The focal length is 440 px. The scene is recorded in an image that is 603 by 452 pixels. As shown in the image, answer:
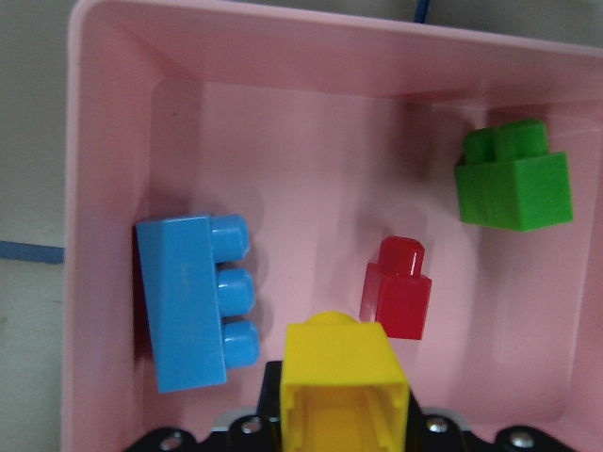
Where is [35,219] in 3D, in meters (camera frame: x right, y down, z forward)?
(-0.160, -0.005, 0.260)

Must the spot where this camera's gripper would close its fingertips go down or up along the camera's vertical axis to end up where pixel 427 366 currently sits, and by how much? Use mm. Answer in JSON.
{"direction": "down", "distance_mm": 41}

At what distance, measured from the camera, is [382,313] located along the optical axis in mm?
261

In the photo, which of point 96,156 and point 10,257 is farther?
point 10,257

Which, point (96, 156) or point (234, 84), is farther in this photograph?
point (234, 84)

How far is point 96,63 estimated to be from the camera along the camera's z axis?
0.17 metres

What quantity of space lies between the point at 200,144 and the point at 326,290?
4.86 inches

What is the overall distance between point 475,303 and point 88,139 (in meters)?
0.26

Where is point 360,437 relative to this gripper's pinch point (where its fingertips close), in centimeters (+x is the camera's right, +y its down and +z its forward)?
(0.6, 1.1, -1.8)

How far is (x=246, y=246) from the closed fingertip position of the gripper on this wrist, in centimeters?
11.5

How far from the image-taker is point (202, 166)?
268 millimetres

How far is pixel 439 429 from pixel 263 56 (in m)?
0.17

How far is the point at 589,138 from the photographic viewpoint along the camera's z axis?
30.6cm

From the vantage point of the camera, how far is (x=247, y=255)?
279mm

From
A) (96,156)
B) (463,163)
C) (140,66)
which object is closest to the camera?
(96,156)

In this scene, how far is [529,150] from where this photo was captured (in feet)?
0.77

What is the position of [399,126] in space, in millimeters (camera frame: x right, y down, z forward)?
(62, -66, 284)

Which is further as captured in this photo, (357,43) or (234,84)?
(234,84)

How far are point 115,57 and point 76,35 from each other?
0.114ft

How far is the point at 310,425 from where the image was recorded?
14.4 cm

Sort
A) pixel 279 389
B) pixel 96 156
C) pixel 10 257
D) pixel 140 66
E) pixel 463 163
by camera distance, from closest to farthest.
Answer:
pixel 279 389, pixel 96 156, pixel 140 66, pixel 10 257, pixel 463 163

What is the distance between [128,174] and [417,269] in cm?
17.3

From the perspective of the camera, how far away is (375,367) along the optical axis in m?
0.14

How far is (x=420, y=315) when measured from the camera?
264mm

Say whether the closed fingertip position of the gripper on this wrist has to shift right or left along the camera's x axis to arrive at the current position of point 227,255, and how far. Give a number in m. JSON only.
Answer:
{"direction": "left", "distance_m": 0.056}

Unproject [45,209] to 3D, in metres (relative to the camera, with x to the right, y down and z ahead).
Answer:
(-0.154, -0.011, 0.260)

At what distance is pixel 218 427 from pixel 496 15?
0.30m
